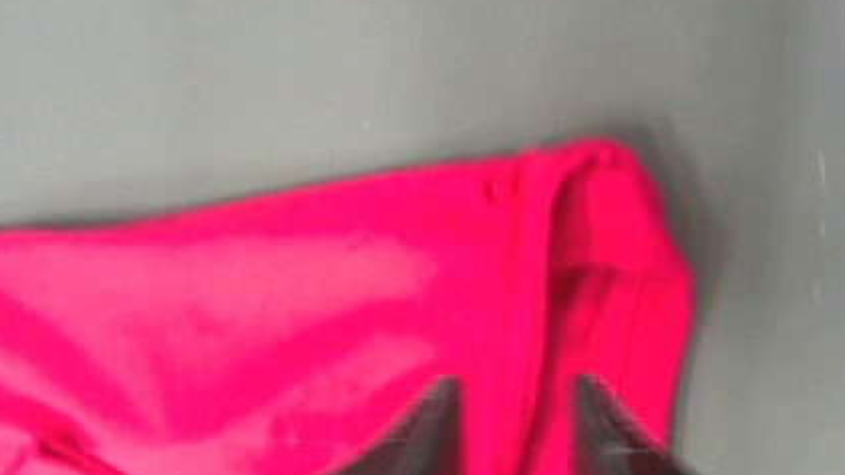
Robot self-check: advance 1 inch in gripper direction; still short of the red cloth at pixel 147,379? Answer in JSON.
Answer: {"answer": true}
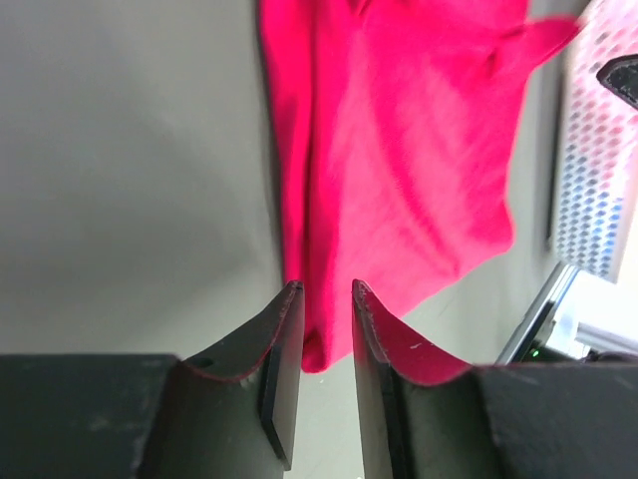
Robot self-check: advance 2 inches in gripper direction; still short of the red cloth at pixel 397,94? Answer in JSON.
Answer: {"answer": true}
